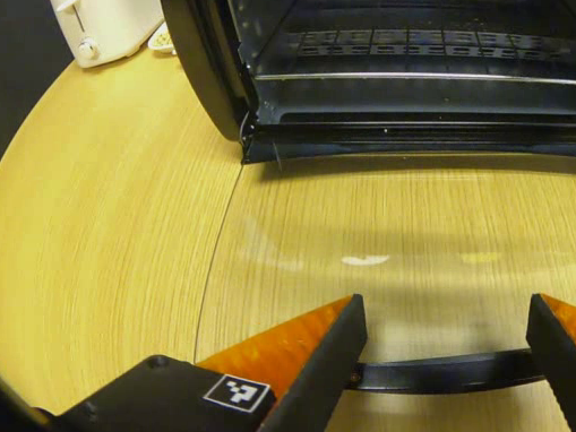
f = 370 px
the point at x=266, y=144 to the point at x=285, y=113 straight line (m):
0.024
camera distance difference the point at x=182, y=117 vs the oven door handle @ x=444, y=372 (m):
0.168
the point at x=285, y=113 depth value (m):
0.217
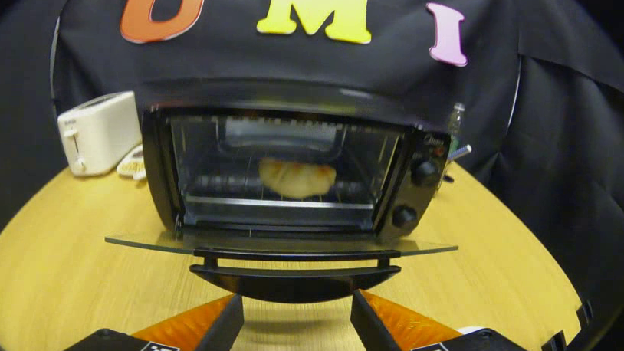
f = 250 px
the point at x=299, y=309 to the point at x=402, y=85 straight line (m):
0.705
camera distance difference the point at x=443, y=204 vs the point at x=367, y=339 (m):
0.305
the point at x=485, y=230 depth value (m):
0.341
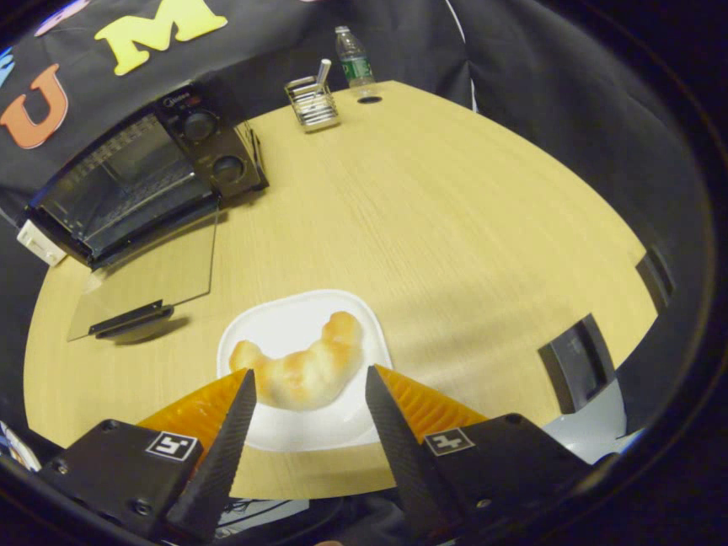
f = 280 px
the counter @ x=438, y=211 to the white plate @ x=354, y=425 straight line (m):
0.215
camera distance difference the point at x=191, y=247 vs the white plate @ x=354, y=425 (m):
0.123
the point at x=275, y=204 depth value (m):
0.288
